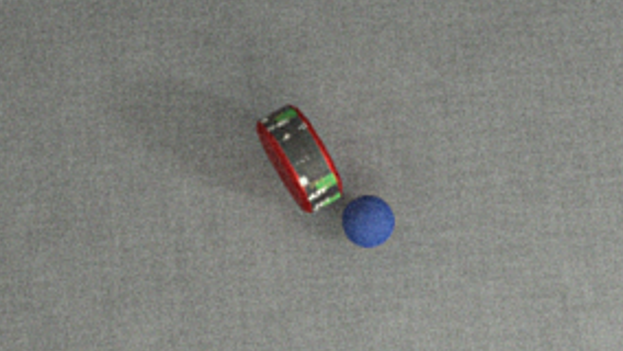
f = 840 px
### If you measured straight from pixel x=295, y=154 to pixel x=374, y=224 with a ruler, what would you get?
3 in

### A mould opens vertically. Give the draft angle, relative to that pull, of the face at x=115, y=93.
90 deg

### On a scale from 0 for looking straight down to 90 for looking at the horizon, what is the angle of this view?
18 deg

